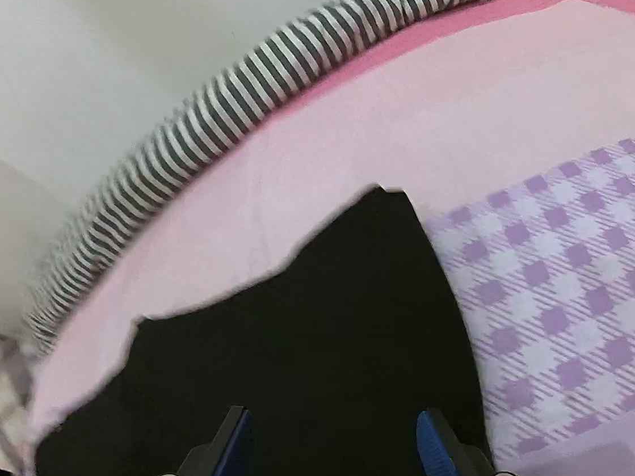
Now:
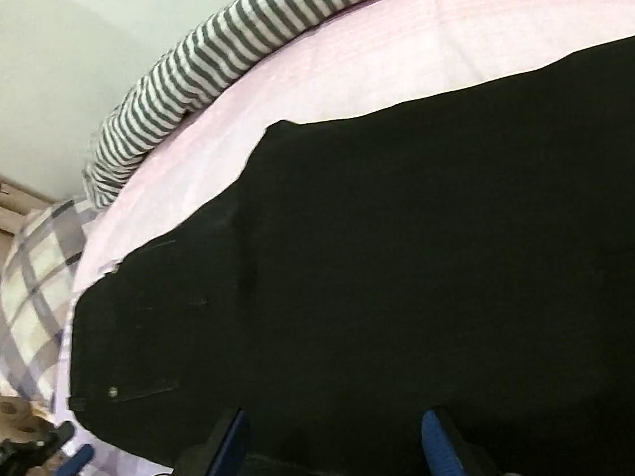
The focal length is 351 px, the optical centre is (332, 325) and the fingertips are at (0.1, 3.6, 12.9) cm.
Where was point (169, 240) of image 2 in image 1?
[92, 400]
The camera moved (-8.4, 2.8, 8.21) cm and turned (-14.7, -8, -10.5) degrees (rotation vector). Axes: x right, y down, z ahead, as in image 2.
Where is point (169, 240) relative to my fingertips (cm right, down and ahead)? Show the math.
In image 1: (92, 400)
Lens distortion: too large to triangulate
Estimated depth ≈ 24.7 cm
Right of the camera ≈ -12.7 cm
Down from the camera ≈ -6.6 cm
Offset = (right, down, depth) − fingertips = (-12.7, -6.6, 24.7) − (0.1, 3.6, 12.9) = (-12.8, -10.2, 11.8) cm
Between the fingers? no
